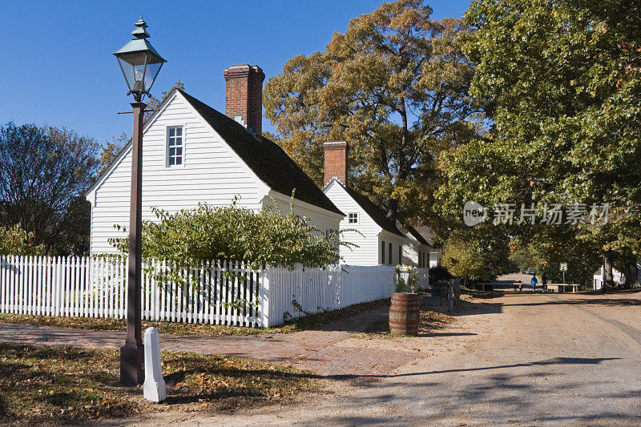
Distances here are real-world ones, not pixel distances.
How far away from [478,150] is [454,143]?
46.2ft

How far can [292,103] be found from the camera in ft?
146

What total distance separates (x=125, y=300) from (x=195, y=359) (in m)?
6.12

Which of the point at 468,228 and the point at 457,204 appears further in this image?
the point at 468,228

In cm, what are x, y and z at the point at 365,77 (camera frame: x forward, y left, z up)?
(3772, -308, 925)

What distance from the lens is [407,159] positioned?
133ft

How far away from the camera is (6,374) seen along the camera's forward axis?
774cm

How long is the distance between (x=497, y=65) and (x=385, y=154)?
18.3 meters

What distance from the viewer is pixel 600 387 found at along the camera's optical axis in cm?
780

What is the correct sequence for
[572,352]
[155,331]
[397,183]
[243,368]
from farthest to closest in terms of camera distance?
[397,183] > [572,352] > [243,368] > [155,331]

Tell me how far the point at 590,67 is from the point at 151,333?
1960 cm

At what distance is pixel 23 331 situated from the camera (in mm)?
11664

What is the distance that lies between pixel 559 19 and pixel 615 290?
30.5 metres

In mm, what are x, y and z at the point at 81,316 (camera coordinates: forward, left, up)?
(14227, 6128, -2628)

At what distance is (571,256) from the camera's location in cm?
5225

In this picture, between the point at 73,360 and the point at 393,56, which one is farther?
the point at 393,56

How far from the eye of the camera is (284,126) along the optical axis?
4469 centimetres

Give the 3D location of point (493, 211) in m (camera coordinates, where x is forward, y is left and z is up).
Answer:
(23.08, -7.18, 0.07)

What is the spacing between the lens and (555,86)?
22266 millimetres

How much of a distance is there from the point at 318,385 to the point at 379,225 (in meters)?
24.8

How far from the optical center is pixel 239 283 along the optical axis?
13.7 metres

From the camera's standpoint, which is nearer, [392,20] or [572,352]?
[572,352]

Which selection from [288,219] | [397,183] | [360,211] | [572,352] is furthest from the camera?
[397,183]
